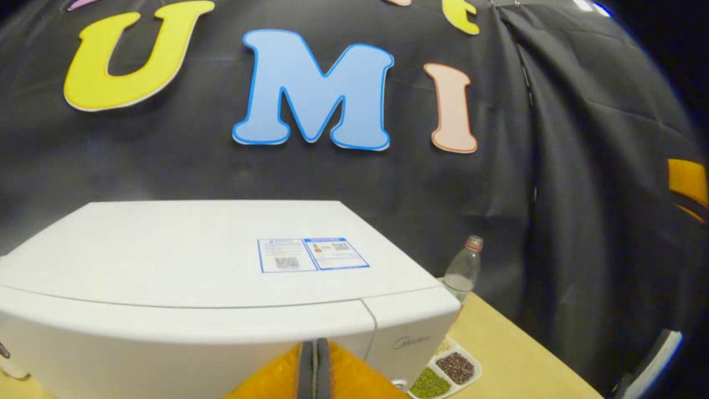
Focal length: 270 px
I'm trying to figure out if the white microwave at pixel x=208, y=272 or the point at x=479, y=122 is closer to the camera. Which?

the white microwave at pixel x=208, y=272

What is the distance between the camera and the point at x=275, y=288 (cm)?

~16.9cm

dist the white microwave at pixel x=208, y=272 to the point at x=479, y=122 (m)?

~0.826m

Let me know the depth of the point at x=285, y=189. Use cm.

~55.9cm

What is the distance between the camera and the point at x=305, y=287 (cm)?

~17.7cm

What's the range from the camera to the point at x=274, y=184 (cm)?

~54.6cm

